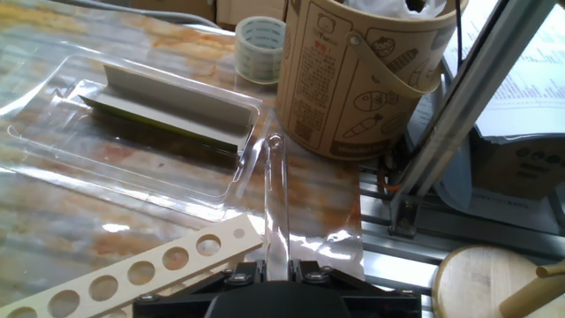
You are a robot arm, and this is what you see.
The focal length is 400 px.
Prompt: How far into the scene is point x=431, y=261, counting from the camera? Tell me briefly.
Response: Along the camera's viewing axis, point x=431, y=261 is 0.47 metres out.

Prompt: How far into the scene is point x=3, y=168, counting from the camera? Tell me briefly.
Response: Along the camera's viewing axis, point x=3, y=168 is 0.46 metres out.

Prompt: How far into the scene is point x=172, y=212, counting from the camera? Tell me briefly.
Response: Along the camera's viewing axis, point x=172, y=212 is 0.46 metres out.

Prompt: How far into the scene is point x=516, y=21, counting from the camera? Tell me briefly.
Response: Along the camera's viewing axis, point x=516, y=21 is 0.31 metres out.

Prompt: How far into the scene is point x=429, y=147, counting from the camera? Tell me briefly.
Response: Along the camera's viewing axis, point x=429, y=147 is 0.43 metres out.

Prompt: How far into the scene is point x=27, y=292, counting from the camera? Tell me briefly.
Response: Along the camera's viewing axis, point x=27, y=292 is 0.38 metres out.

